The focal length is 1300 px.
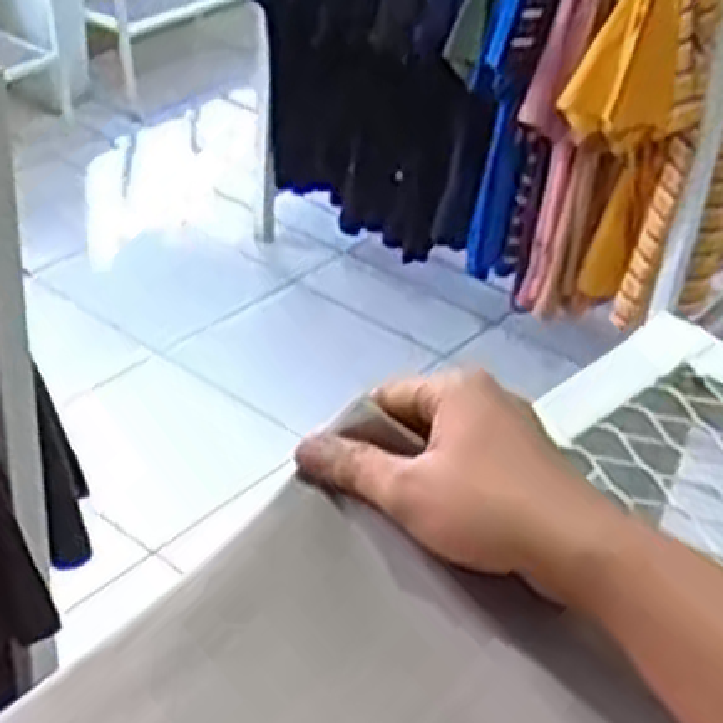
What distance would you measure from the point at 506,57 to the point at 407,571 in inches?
66.58

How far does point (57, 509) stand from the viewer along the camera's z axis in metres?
1.192

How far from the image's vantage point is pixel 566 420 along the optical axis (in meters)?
0.716

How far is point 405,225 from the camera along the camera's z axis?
248.7cm

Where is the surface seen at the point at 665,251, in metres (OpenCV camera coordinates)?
(0.509, -0.183, 2.234)

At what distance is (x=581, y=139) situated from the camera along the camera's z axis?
2.091 m

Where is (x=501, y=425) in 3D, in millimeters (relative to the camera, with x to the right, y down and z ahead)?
(54, 25, 511)

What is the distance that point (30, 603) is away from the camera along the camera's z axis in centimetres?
116.7

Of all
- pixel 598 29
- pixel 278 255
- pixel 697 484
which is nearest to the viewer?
pixel 697 484

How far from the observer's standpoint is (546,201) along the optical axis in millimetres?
2258

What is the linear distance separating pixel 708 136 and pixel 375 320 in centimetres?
86.9

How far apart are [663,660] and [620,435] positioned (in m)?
0.193

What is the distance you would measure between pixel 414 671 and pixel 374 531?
71 millimetres

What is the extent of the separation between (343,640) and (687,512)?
0.194 m

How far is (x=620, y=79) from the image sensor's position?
2.003 m

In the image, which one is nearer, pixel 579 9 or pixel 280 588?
pixel 280 588

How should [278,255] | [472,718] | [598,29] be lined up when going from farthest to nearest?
[278,255] > [598,29] > [472,718]

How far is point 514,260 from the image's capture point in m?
2.402

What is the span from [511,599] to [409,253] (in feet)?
6.727

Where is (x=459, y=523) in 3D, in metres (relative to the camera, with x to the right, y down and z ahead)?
(0.038, 0.062, 0.501)

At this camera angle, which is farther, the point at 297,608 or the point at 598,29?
the point at 598,29

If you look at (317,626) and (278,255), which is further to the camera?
(278,255)

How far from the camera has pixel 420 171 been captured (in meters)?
2.351
